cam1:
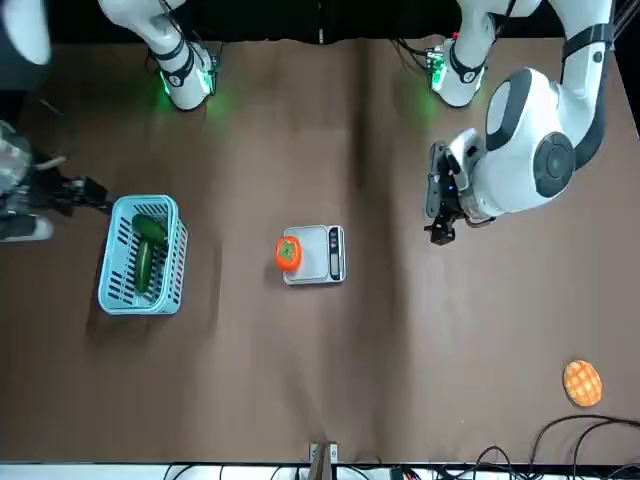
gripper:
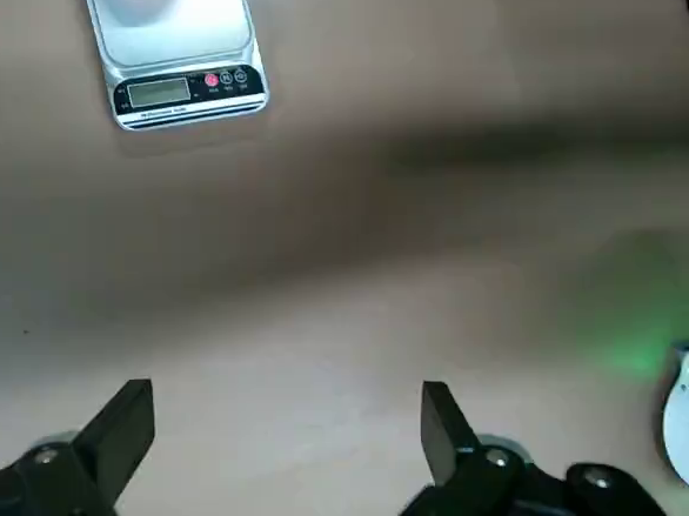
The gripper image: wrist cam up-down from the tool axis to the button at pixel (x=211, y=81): 16.7cm up.
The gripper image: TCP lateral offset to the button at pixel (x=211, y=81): 9.7cm to the left.
